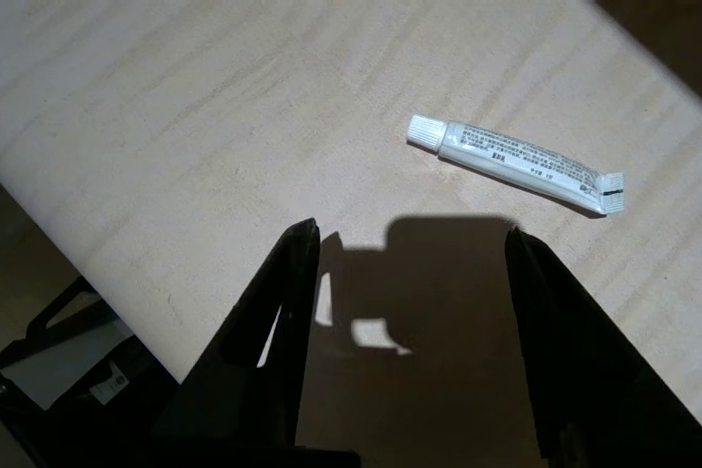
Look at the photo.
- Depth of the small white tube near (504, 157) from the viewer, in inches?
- 6 inches
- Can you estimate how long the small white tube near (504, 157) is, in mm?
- 76 millimetres
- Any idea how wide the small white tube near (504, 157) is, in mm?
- 15 millimetres
